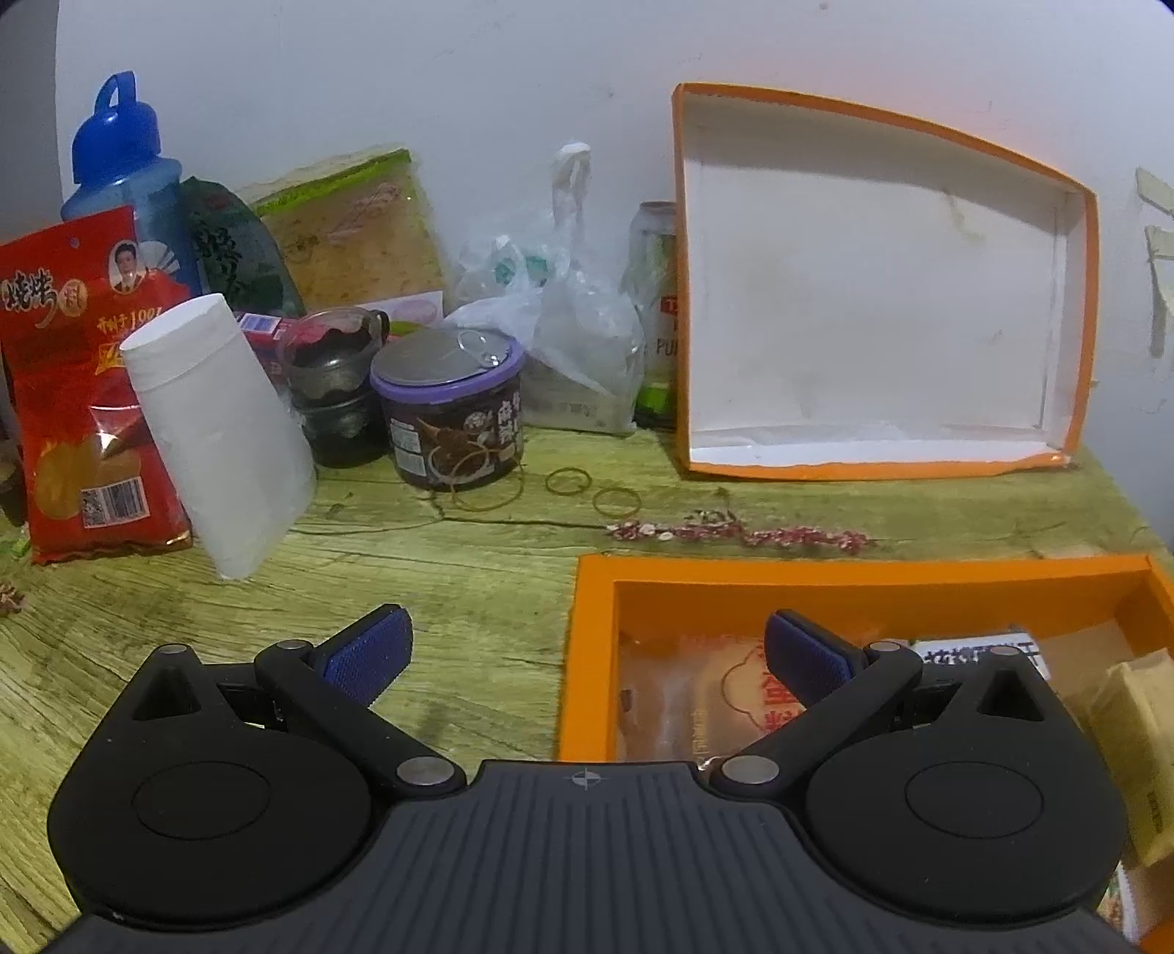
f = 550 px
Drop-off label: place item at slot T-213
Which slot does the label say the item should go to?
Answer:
The label says the item should go to slot T-213.
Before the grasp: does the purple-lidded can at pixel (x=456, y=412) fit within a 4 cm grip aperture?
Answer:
no
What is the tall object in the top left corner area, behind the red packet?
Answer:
It is a blue plastic bottle with a loop handle on its cap.
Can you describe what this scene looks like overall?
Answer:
A black gripper is held over a green-yellow wood-grain surface set against a pale wall. Food packets, containers, a bottle and plastic bags are gathered toward the back left, with a few rubber bands and some small reddish dried bits in the middle. On the right, an open orange box holds packages, and a white tray-like piece with orange edges leans against the wall.
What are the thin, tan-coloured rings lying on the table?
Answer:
Rubber bands.
